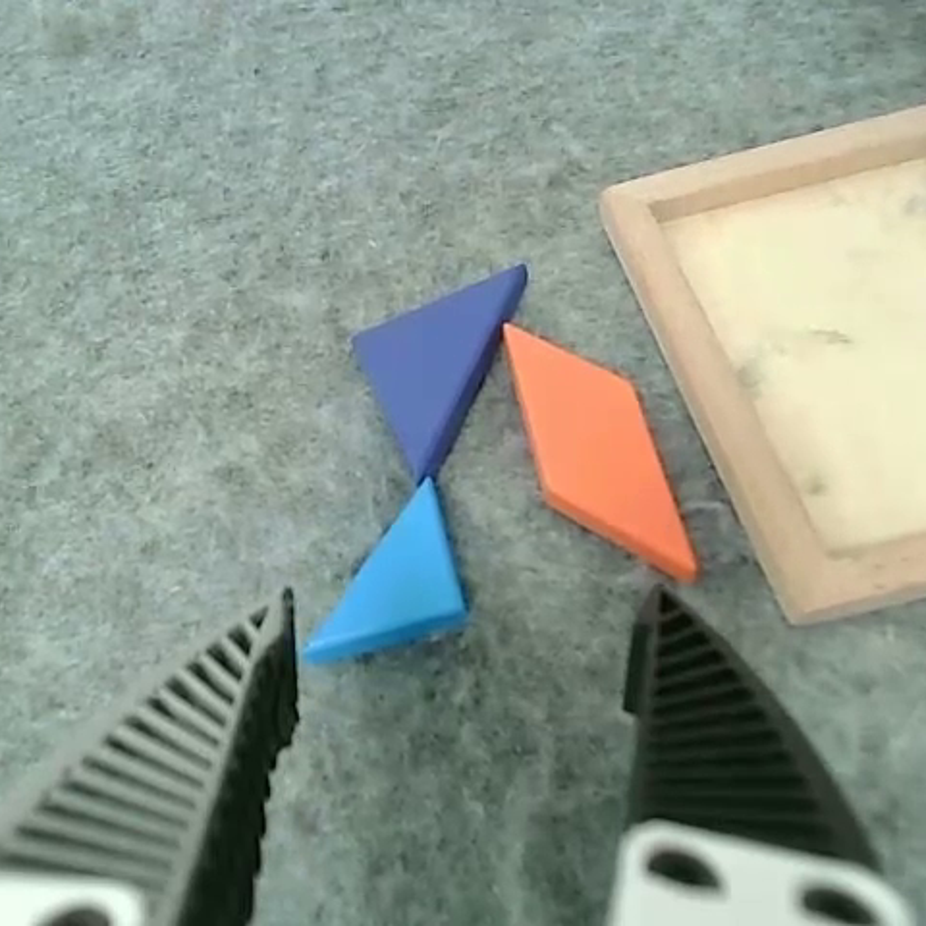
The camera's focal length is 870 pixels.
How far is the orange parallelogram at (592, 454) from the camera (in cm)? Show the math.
Physical size ≈ 2.7 cm
Opposite edges: (536, 475), (651, 434)
Apparent size = √((651 − 536)² + (475 − 434)²) = 122 px
Depth = focal length × physical size / apparent size = 870 × 2.7 / 122 = 19.3 cm
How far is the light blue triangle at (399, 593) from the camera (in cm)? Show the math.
Physical size ≈ 2.3 cm
Opposite edges: (362, 566), (449, 630)
Apparent size = √((449 − 362)² + (630 − 566)²) = 108 px
Depth = focal length × physical size / apparent size = 870 × 2.3 / 108 = 18.5 cm
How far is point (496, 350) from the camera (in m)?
0.215
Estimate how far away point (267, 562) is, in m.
0.199
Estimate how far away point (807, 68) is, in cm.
24.4
